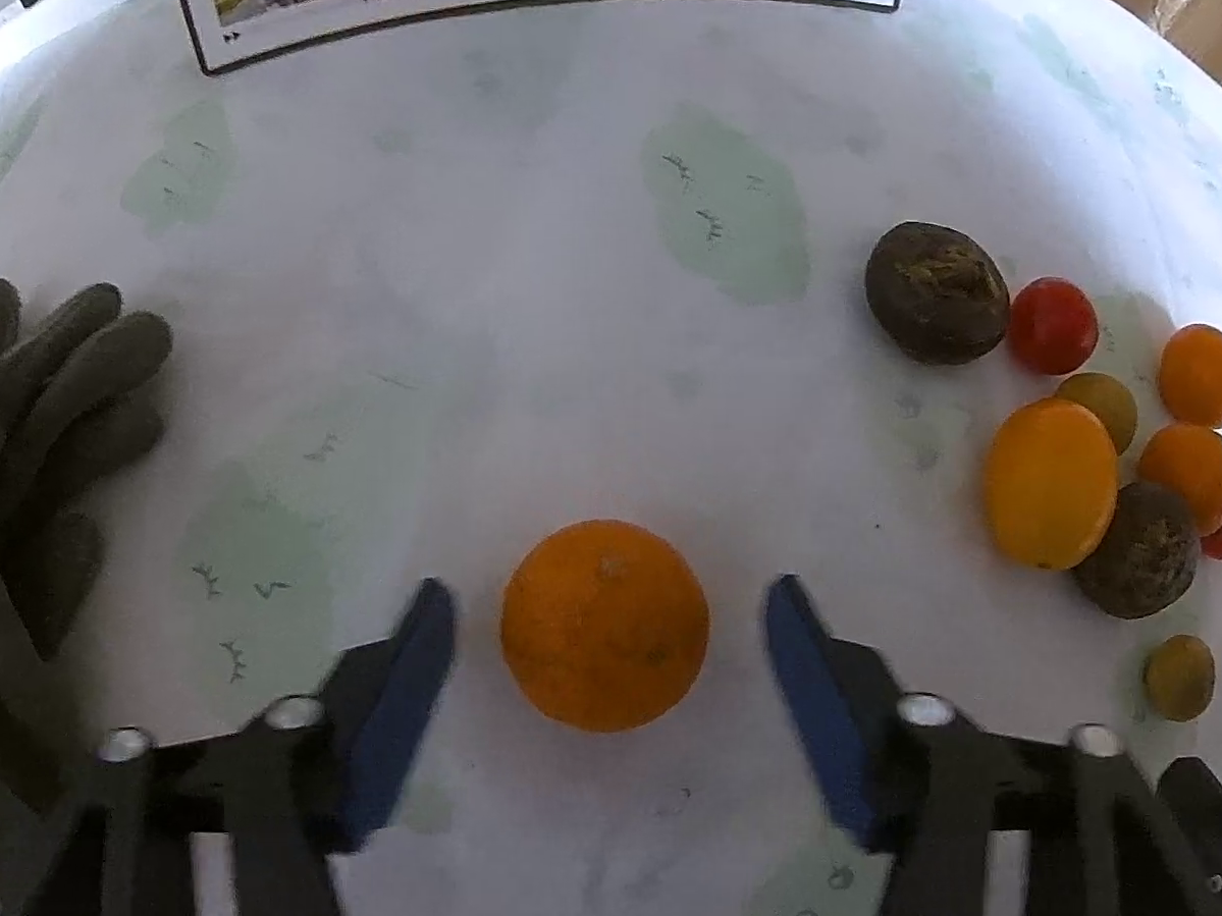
**What would you say the width of the orange near [606, 621] is? I need it in centimetres. A rough figure will do.**
4 cm

**Is it the dark brown round fruit near [935, 289] or the orange near [606, 621] that's farther from the camera?**
the dark brown round fruit

